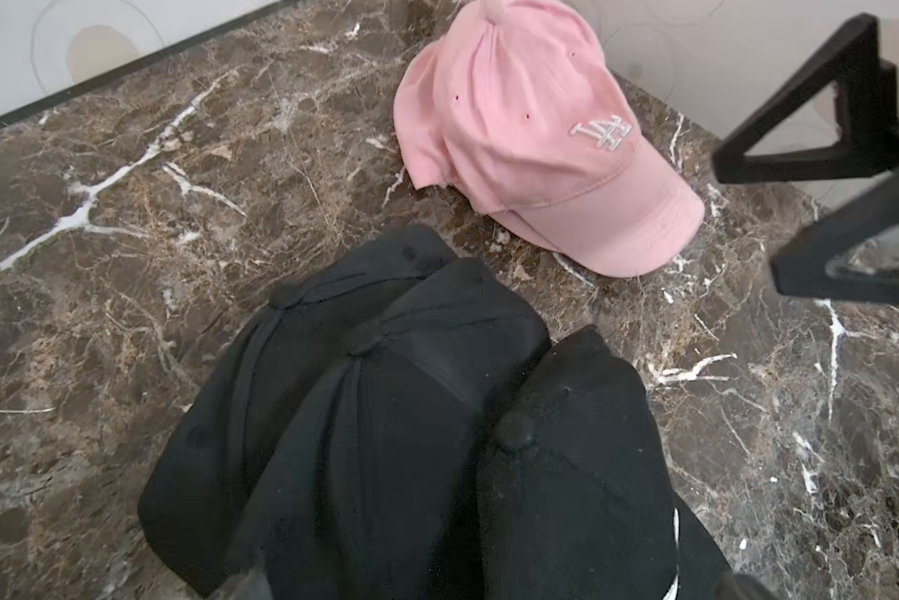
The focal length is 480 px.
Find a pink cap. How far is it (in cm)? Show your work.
Pixel: (517, 122)
Endpoints: (451, 25), (610, 275)
Apparent size = sqrt((610 - 451)^2 + (275 - 25)^2) = 296 px
Actual size: about 21.6 cm
Depth = focal length * actual size / apparent size = 480 * 21.6 / 296 = 35.0 cm
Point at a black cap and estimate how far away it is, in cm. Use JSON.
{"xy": [602, 559], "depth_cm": 16.5}
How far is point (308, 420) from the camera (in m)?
0.178
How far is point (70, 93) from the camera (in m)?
0.365
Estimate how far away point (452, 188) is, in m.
0.402
